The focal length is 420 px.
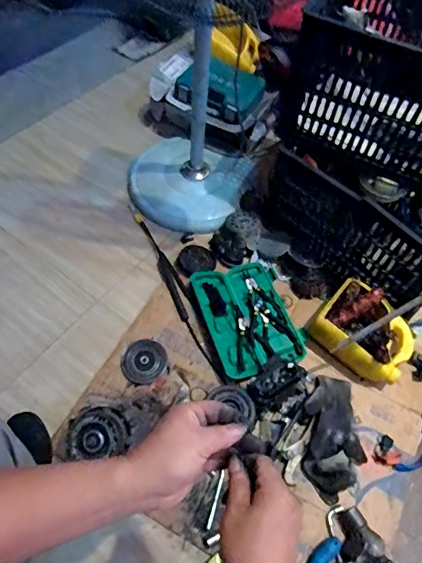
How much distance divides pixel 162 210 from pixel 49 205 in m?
0.331

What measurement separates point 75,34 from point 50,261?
1304 millimetres

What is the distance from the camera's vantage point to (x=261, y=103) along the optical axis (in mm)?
1376

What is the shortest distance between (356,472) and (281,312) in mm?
392

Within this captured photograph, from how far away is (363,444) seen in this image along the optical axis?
90.1cm

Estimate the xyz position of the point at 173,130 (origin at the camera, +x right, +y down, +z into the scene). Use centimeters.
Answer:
(-12.8, -51.3, 142.1)

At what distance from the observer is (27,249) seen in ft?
3.673

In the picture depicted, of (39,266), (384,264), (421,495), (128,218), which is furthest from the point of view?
(128,218)

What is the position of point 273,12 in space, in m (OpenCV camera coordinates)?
(0.210, -0.900, 1.402)

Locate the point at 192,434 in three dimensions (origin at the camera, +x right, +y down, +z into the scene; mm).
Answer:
(-17, 143, 392)

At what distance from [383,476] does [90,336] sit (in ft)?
2.352

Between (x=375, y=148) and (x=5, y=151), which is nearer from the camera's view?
(x=375, y=148)

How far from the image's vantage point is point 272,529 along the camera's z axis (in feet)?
1.170

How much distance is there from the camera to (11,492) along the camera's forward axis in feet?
1.184

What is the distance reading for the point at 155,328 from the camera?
1.014 metres

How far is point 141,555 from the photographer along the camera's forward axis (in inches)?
31.08

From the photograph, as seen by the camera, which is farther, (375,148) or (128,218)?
(128,218)

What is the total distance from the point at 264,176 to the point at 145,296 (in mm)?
493

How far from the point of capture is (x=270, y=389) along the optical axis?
89.4cm

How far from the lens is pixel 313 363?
1014 mm

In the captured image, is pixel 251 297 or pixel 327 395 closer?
pixel 327 395

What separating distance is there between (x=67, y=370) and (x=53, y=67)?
1163mm

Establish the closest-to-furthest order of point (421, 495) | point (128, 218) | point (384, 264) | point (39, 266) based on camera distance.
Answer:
point (421, 495), point (384, 264), point (39, 266), point (128, 218)
